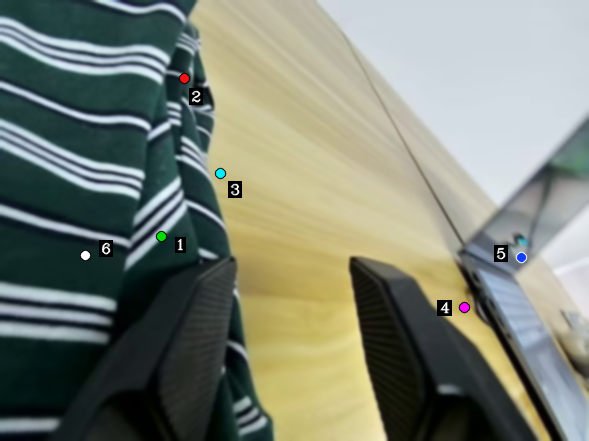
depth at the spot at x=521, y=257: 0.384 m
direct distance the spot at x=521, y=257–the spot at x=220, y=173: 0.427 m
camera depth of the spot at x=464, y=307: 0.285 m
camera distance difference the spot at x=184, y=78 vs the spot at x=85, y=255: 0.066 m
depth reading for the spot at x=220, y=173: 0.146 m
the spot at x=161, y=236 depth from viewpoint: 0.091 m
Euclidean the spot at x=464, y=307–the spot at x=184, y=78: 0.309 m
